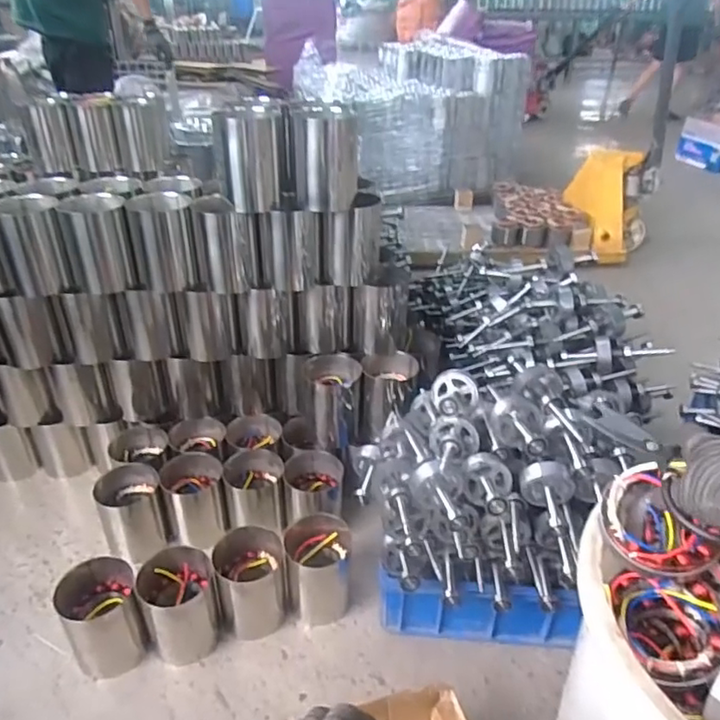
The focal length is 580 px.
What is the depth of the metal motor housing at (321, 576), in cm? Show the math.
Edge pixels: (314, 514), (325, 625)
Real span: about 20.3 cm
Span in the image = sqrt((325 - 314)^2 + (625 - 514)^2) = 112 px
Distance from the camera = focal length * real span / span in the image = 580 * 20.3 / 112 = 105.1 cm
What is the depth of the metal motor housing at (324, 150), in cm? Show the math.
Edge pixels: (322, 102), (324, 213)
Real span: about 20.9 cm
Span in the image = sqrt((324 - 322)^2 + (213 - 102)^2) = 111 px
Distance from the camera = focal length * real span / span in the image = 580 * 20.9 / 111 = 109.2 cm
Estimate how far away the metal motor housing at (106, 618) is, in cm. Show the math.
Edge pixels: (86, 560), (115, 677)
Real span: about 20.5 cm
Span in the image = sqrt((115 - 86)^2 + (677 - 560)^2) = 121 px
Distance from the camera = focal length * real span / span in the image = 580 * 20.5 / 121 = 98.3 cm
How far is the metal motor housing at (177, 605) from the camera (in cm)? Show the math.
Edge pixels: (177, 545), (177, 666)
Real span: about 20.9 cm
Span in the image = 666 - 545 = 121 px
Distance from the camera = focal length * real span / span in the image = 580 * 20.9 / 121 = 100.2 cm
